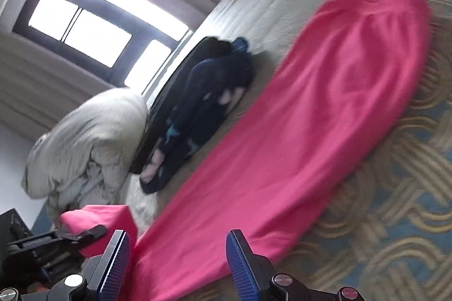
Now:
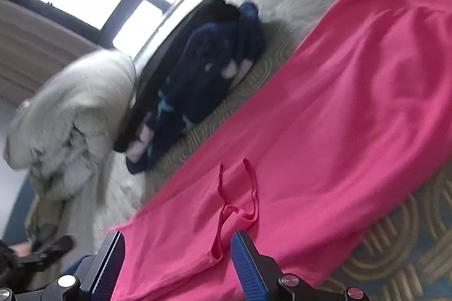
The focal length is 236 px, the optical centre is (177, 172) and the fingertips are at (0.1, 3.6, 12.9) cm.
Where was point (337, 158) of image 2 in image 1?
[303, 148]
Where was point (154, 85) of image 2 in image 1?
[163, 115]
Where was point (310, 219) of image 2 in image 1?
[283, 196]
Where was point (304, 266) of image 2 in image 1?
[279, 229]
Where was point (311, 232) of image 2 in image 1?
[282, 204]
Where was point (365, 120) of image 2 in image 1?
[323, 116]
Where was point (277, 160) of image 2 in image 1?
[260, 161]
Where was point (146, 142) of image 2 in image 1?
[158, 164]
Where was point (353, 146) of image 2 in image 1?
[314, 137]
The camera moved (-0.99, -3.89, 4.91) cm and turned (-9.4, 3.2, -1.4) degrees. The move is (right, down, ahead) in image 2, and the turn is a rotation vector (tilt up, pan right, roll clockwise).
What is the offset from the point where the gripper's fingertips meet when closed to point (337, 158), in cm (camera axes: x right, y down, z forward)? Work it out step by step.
In image 1: (303, 148)
Lens distortion: too large to triangulate
Depth by eye ~ 13.6 cm
Right of the camera ~ 11.1 cm
Down from the camera ~ -1.0 cm
From the fingertips = (right, down, depth) - fingertips = (11.1, -1.0, 13.6) - (0.1, 3.6, 12.9) = (11.0, -4.6, 0.7) cm
Is that point where the fingertips would close? no
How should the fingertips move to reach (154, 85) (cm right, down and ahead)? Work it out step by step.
In image 1: (163, 115)
Lens distortion: too large to triangulate
Depth by eye ~ 33.1 cm
Right of the camera ~ -3.4 cm
Down from the camera ~ -12.9 cm
From the fingertips = (right, down, depth) - fingertips = (-3.4, -12.9, 33.1) - (0.1, 3.6, 12.9) = (-3.5, -16.5, 20.2) cm
Is that point where the fingertips would close? no
